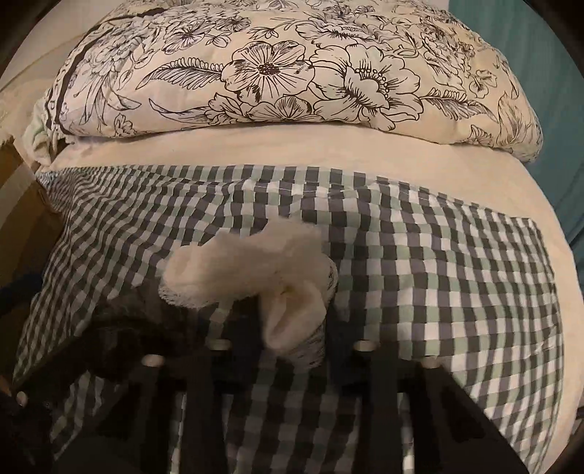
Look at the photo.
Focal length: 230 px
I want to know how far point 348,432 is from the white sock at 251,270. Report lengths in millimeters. 96 millimeters
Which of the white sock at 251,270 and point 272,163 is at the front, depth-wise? the white sock at 251,270
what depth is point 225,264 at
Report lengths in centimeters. 8.9 centimeters
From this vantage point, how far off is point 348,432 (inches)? 3.2 inches
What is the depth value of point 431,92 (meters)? 0.181 meters
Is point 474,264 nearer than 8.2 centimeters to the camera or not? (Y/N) N
